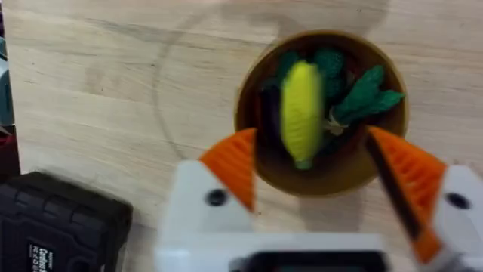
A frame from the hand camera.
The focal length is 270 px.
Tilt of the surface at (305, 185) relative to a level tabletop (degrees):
78
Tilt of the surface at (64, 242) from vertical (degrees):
86
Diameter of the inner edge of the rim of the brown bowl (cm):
13.5
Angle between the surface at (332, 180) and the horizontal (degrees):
78
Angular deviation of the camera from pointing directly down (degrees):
14
